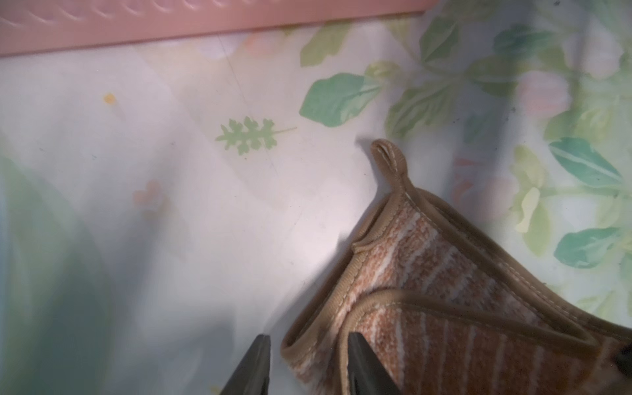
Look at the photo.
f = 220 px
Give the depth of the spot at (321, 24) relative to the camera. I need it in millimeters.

The depth is 137 mm.

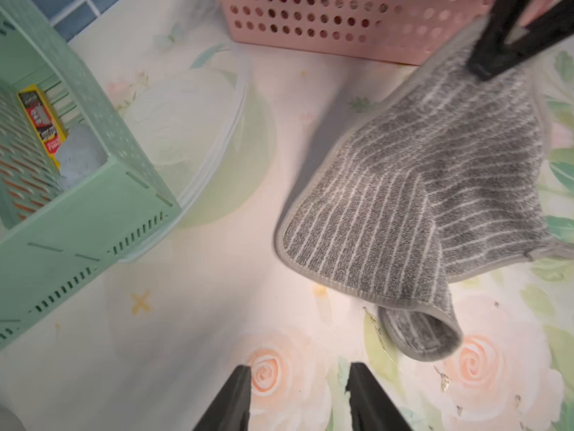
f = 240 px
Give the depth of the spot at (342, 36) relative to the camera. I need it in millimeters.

The depth is 265 mm.

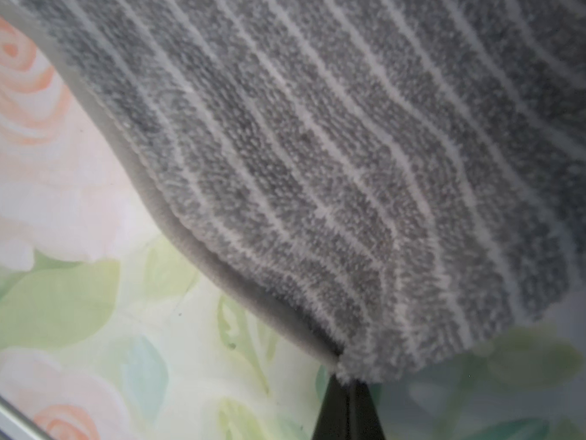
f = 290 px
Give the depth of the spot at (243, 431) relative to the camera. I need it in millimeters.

The depth is 112 mm.

